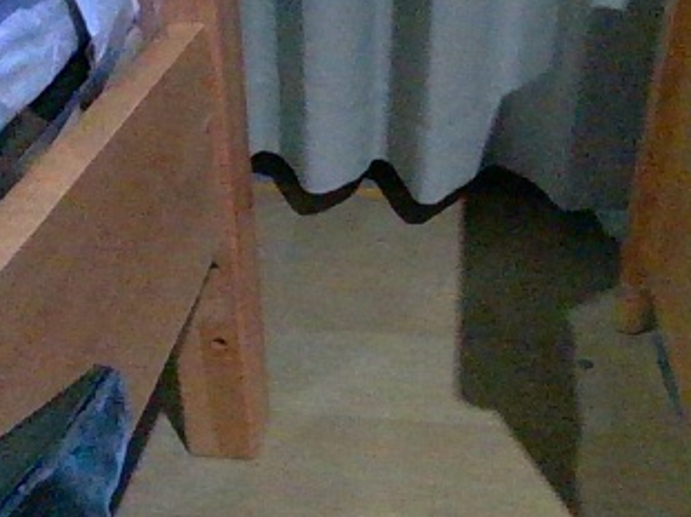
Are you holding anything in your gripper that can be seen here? No, I can't see my gripper holding anything in this view.
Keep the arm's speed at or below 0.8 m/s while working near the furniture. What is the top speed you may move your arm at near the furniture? My arm may move at up to 0.8 m/s.
camera to the wooden bed frame post at pixel x=165, y=5 distance pls
No need to be exact. around 0.52 m
Tell me the distance from the viewpoint to point x=605, y=358. No need to be exact. around 0.86 m
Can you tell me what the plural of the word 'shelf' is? The plural of 'shelf' is 'shelves'.
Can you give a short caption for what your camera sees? A wooden furniture frame stands on a pale floor in front of a hanging curtain.
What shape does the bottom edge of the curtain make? It makes a wavy line.
